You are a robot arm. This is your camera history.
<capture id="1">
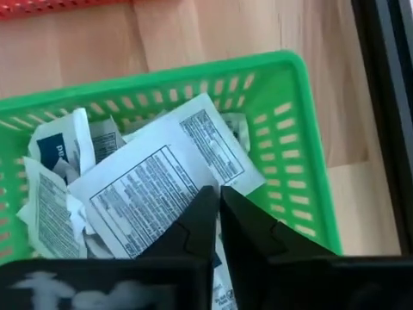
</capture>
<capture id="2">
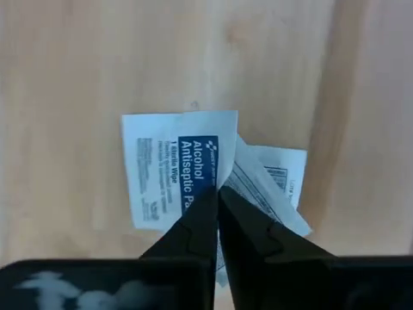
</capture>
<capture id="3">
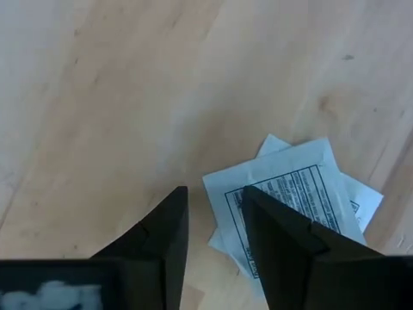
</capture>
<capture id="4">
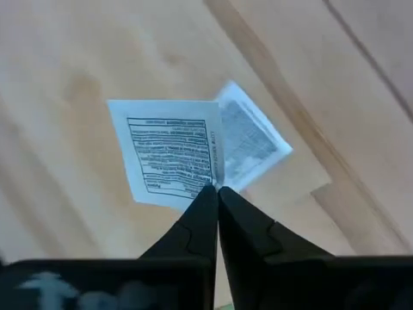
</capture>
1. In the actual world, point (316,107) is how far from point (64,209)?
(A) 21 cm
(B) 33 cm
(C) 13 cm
(A) 21 cm
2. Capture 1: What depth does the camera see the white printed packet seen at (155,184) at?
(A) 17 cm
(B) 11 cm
(B) 11 cm
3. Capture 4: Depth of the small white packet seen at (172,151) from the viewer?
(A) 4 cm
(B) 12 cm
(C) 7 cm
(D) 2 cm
(B) 12 cm
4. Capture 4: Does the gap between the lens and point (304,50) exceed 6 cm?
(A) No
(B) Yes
(B) Yes
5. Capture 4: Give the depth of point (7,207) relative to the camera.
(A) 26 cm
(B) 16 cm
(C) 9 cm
(A) 26 cm
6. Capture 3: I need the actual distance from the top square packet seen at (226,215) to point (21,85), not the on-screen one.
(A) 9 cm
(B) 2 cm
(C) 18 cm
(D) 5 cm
(A) 9 cm
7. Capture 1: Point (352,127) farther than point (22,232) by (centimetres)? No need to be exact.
4 cm
